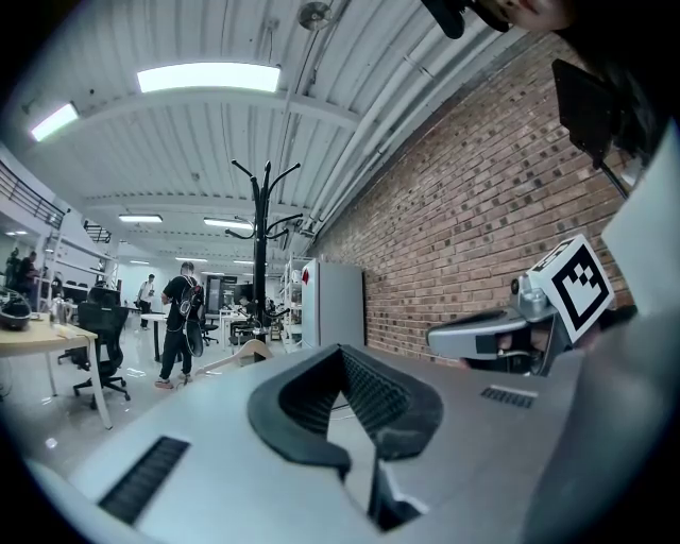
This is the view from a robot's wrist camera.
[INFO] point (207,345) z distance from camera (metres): 3.09
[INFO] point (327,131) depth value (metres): 1.48
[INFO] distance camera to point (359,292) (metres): 1.69
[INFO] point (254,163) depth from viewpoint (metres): 1.81
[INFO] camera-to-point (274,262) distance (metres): 4.73
